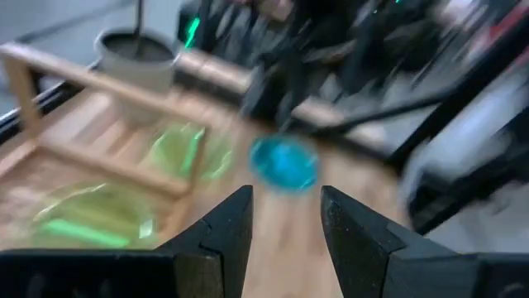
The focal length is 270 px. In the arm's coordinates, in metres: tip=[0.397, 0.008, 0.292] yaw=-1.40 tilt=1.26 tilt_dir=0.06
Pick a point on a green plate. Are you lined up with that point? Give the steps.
Green plate: pixel (100, 218)
Going straight down, the gripper lands: below the picture
Gap right in the picture ≈ -0.155 m
Gap up in the picture ≈ 0.156 m
Picture right, in the arm's axes = (cos(yaw), sin(yaw)) = (cos(-1.40), sin(-1.40)) = (0.170, -0.985)
Picture up, in the arm's axes = (-sin(yaw), cos(yaw)) = (0.985, 0.170)
Move = gap right × picture right + gap up × picture up = -0.155 × (0.170, -0.985) + 0.156 × (0.985, 0.170) = (0.127, 0.179) m
Target = tip + move = (0.397, 0.008) + (0.127, 0.179) = (0.524, 0.187) m
Distance to move = √(0.127² + 0.179²) = 0.219 m
Lined up (within 0.02 m)? 0.219 ≥ 0.02, so no
